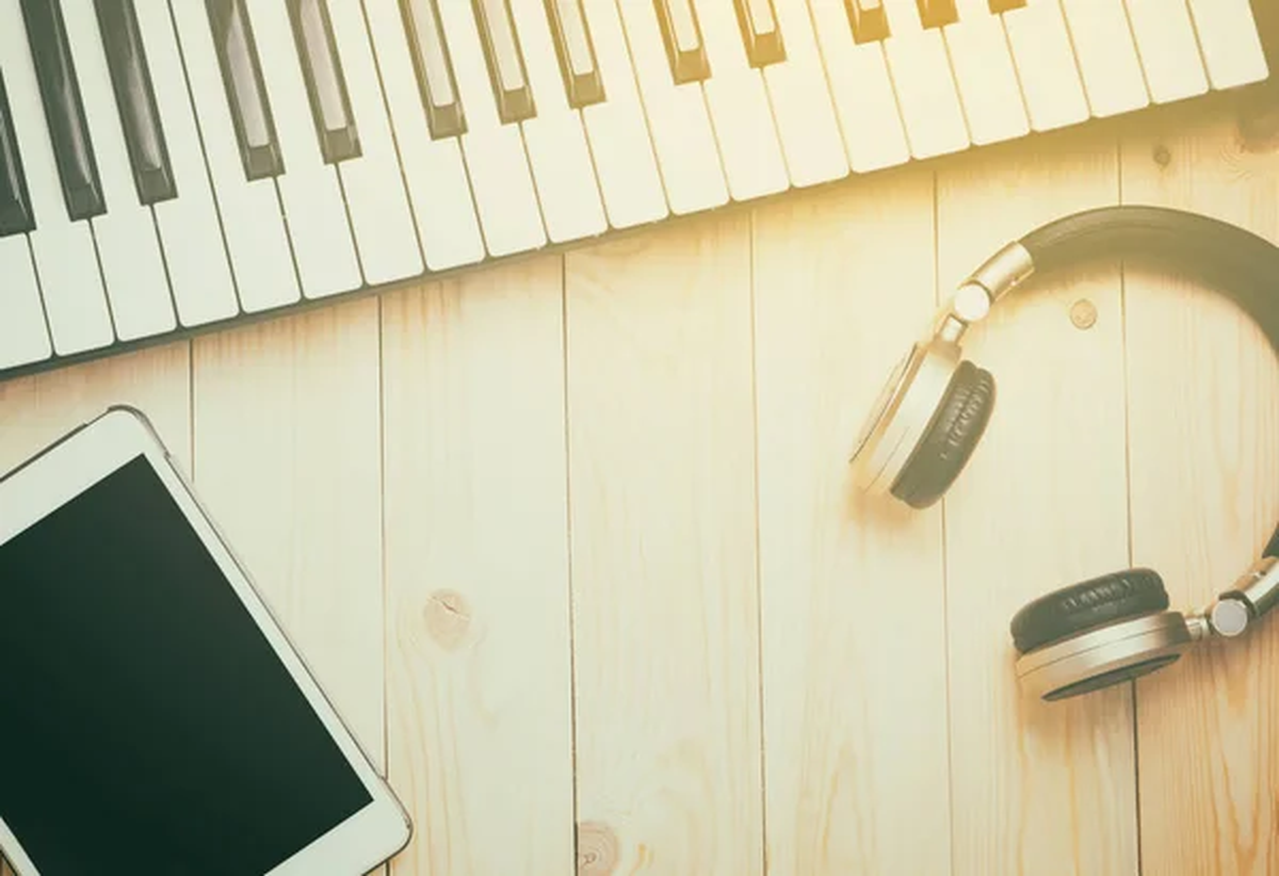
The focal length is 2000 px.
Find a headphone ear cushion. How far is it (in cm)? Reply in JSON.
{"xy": [1088, 608], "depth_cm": 76.4}
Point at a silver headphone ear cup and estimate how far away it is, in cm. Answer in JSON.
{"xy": [902, 414], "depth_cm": 75.6}
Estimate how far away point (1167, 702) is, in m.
0.825
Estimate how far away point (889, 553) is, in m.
0.822
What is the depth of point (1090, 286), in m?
0.824
